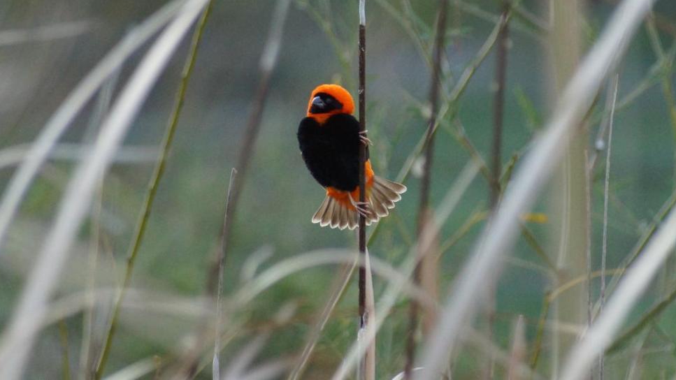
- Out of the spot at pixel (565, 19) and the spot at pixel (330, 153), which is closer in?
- Of the two, the spot at pixel (565, 19) and the spot at pixel (330, 153), the one nearest the camera is the spot at pixel (565, 19).
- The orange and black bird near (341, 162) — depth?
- From the viewpoint of this photo, the orange and black bird near (341, 162) is 1061 millimeters away.
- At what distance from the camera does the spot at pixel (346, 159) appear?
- From where the picture was taken, the spot at pixel (346, 159) is about 1057 millimeters away.
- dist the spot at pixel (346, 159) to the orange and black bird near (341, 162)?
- The straight-line distance between the spot at pixel (346, 159) and the orange and black bird near (341, 162) is 6 millimeters.
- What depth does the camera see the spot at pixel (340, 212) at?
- The range from the camera to the spot at pixel (340, 212) is 1178 millimeters.
